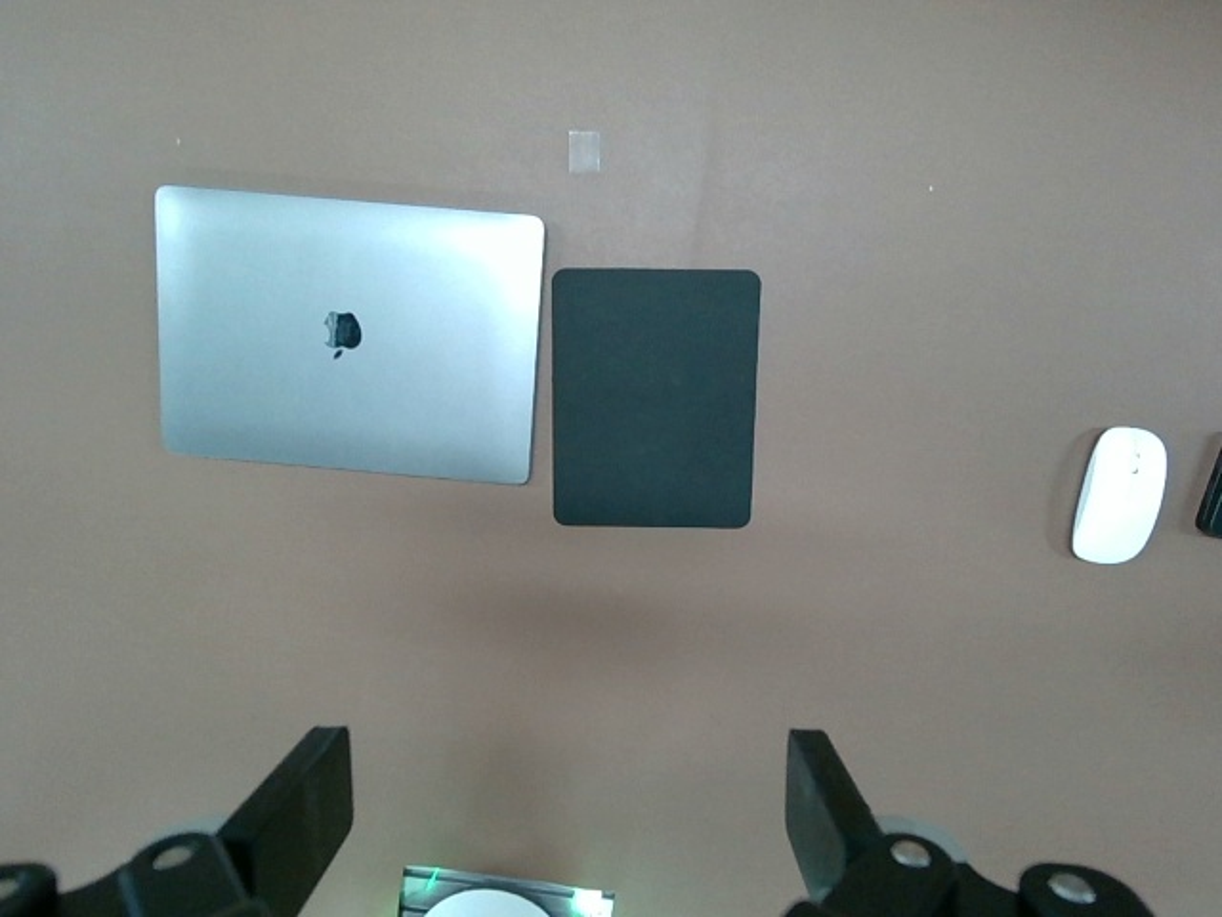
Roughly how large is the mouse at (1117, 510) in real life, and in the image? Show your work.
True span ~ 10.9 cm
Endpoints: (1106, 561), (1137, 429)
Apparent span = sqrt((1137 - 1106)**2 + (561 - 429)**2) = 136 px
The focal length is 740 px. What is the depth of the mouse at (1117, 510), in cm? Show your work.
Depth = focal length * true span / apparent span = 740 * 10.9 / 136 = 59.3 cm
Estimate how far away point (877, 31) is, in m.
0.540
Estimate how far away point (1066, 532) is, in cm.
61.0
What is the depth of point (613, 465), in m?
0.606
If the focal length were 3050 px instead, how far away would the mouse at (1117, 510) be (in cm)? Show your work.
Depth = focal length * true span / apparent span = 3050 * 10.9 / 136 = 244.4 cm
